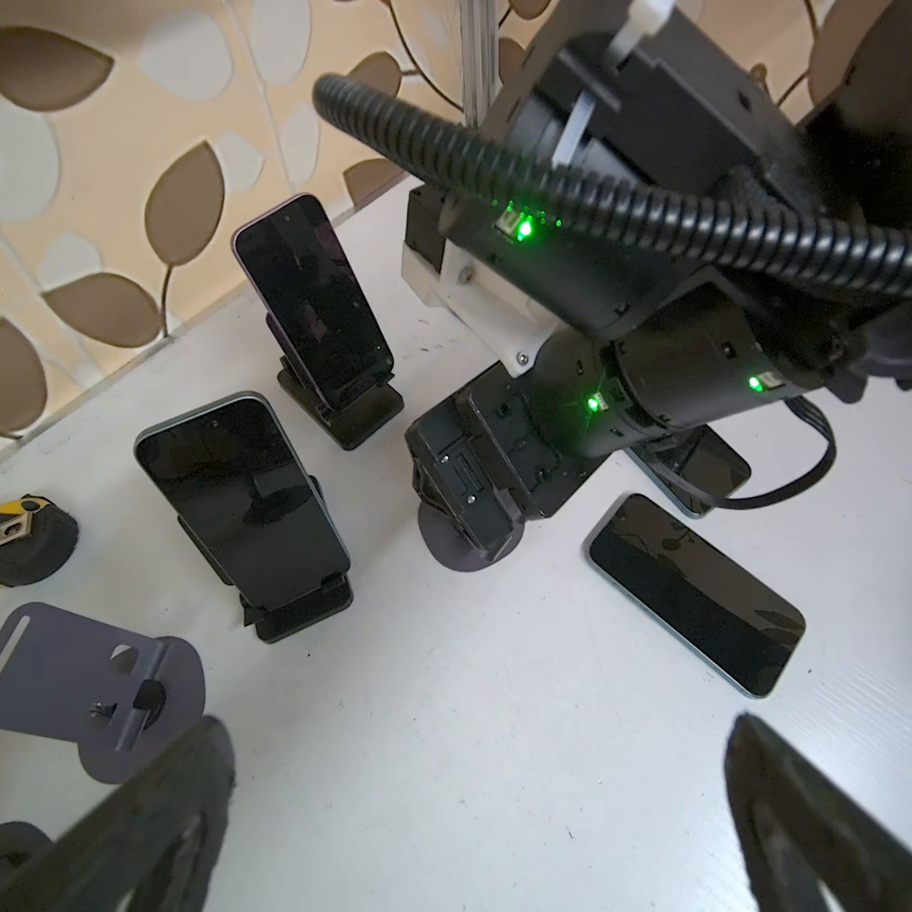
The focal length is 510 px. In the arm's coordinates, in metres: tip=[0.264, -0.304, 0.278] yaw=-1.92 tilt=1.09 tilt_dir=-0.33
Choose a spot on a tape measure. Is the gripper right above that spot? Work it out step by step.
Tape measure: at (23, 533)
Where the gripper would land: (489, 819)
Gap right in the image ≈ -0.346 m
Gap up in the image ≈ 0.167 m
Image right, in the arm's axes = (cos(yaw), sin(yaw)) = (cos(-1.92), sin(-1.92)) = (-0.342, -0.940)
Image up, in the arm's axes = (-sin(yaw), cos(yaw)) = (0.940, -0.342)
Move = gap right · image right + gap up · image up = -0.346 · (-0.342, -0.940) + 0.167 · (0.940, -0.342) = (0.275, 0.268) m
New position = tip + move = (0.264, -0.304) + (0.275, 0.268) = (0.539, -0.036) m
Length of the move = √(0.275² + 0.268²) = 0.384 m
Lined up (within 0.02 m)? 0.384 ≥ 0.02, so no
